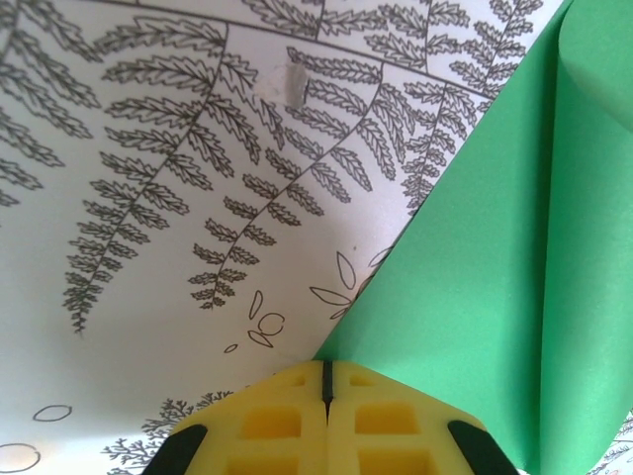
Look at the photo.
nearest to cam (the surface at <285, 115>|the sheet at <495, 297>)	surface at <285, 115>
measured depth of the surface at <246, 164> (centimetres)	6.4
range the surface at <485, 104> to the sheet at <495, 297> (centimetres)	4.8
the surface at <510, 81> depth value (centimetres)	7.2
